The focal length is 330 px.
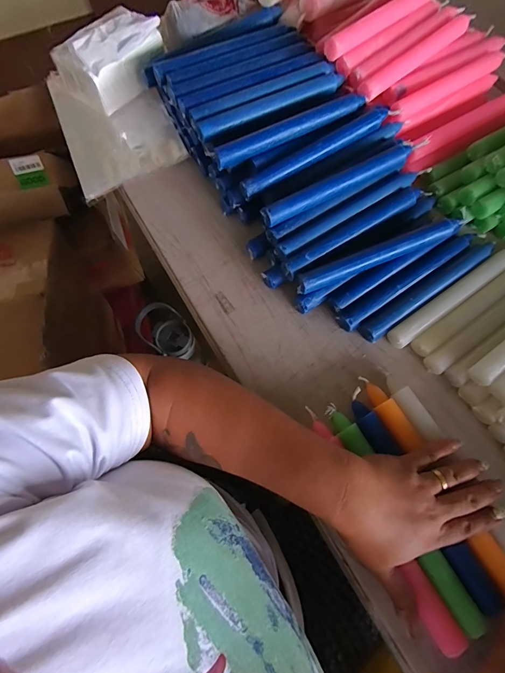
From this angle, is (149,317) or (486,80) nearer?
(486,80)

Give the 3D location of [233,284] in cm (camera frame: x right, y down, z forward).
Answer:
(-2.3, -6.4, 40.4)

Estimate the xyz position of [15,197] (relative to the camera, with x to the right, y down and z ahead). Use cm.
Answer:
(-43.8, -25.7, 61.3)

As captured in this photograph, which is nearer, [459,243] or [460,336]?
[460,336]

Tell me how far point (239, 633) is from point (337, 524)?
3.90 inches

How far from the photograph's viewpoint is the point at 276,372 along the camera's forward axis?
367 mm

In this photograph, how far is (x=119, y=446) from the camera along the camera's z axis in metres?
0.251

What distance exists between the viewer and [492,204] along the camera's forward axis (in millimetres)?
397

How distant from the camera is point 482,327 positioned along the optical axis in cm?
36.5

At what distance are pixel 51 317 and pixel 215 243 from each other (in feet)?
0.999

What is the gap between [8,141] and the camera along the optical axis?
71.5 cm

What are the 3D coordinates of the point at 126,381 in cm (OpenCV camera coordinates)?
(-10.5, 3.8, 27.7)

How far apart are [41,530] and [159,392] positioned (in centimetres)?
13.5

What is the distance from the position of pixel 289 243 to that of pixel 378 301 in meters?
0.120

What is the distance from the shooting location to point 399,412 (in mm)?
325

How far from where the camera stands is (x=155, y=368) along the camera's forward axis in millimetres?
300

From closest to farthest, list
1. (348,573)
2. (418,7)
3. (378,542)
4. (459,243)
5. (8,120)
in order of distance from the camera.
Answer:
(378,542) < (348,573) < (459,243) < (418,7) < (8,120)

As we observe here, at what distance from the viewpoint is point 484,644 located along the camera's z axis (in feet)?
0.852

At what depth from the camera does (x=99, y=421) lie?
23.8 centimetres

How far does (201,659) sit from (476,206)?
1.644 feet

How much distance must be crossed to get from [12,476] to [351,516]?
0.231 m

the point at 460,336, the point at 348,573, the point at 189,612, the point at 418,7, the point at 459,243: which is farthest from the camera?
the point at 418,7
